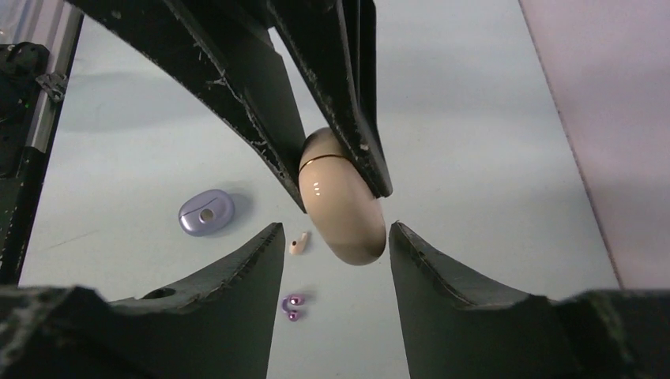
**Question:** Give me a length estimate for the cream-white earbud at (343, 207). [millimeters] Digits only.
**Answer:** 49

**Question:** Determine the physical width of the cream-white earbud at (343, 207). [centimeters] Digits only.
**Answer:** 2.3

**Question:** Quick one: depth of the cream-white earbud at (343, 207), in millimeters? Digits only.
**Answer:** 114

